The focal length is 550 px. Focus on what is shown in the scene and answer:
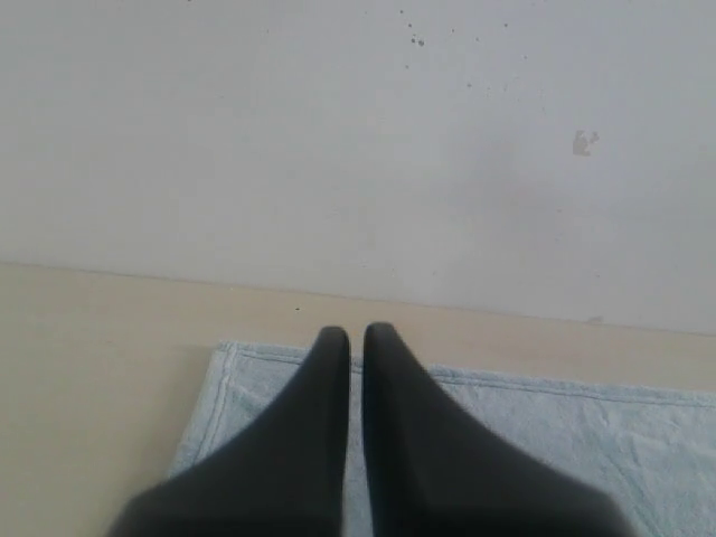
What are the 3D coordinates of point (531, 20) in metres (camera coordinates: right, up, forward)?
(0.192, 0.244, 0.607)

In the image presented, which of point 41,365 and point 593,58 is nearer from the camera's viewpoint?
point 41,365

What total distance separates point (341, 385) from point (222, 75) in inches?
23.11

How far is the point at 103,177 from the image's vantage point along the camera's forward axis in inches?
25.74

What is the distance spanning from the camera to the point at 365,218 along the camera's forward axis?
0.679 meters

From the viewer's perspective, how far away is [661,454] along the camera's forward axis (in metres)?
0.485

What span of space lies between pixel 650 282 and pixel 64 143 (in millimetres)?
739

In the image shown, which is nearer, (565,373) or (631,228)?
(565,373)

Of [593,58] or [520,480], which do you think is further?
[593,58]

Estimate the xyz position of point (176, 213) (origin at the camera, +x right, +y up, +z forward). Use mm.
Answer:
(-218, 37, 671)

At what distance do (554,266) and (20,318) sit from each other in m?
0.615

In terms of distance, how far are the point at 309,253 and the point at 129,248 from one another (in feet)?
0.730

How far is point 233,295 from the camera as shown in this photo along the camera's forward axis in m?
0.677

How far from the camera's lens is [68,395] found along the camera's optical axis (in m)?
0.467

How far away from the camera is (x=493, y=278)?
2.332 feet

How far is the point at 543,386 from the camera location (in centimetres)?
56.5

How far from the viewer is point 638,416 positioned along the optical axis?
1.759 feet
